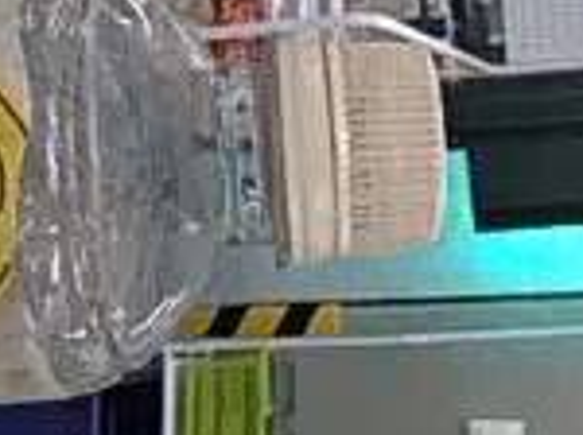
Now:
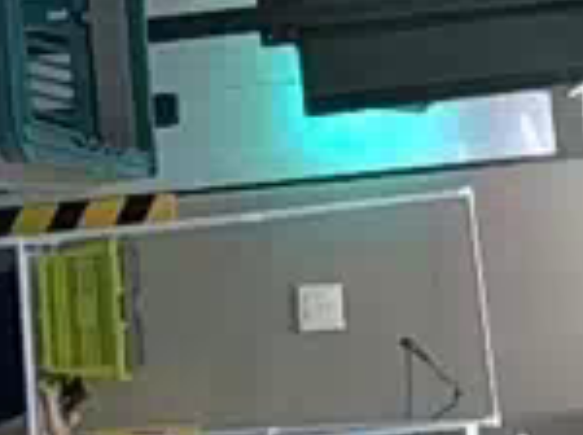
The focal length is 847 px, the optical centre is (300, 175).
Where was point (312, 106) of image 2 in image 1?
[483, 222]
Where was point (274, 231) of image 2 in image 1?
[446, 354]
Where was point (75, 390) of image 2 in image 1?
out of view
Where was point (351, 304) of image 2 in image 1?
out of view
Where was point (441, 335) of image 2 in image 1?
out of view
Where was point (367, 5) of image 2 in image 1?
[548, 107]
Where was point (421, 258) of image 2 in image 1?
out of view
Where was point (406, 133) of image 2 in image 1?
out of view
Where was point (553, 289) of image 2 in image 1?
out of view
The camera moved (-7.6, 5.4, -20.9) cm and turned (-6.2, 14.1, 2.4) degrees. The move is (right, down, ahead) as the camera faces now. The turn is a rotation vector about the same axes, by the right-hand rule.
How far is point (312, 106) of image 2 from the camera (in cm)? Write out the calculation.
In image 1: (483, 222)
Lens distortion: small
With the camera's turn undone = (483, 222) rotated by (6.2, -14.1, -2.4) degrees = (272, 127)
Parallax in x = 272 − 312 = -40 px
Pixels from centre = 272 − 300 = -28 px
Depth = (focal length × move right − pixels from centre × move ahead) ÷ parallax = (847 × (-7.6) − (-28) × (-20.9)) ÷ (-40) = (-6437.2 − 585.2) ÷ (-40) = -7022.4 ÷ (-40) = 175.6 cm
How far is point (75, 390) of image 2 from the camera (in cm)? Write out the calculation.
In image 1: out of view, so can't triangulate
Estimated depth ≈ 209.0 cm
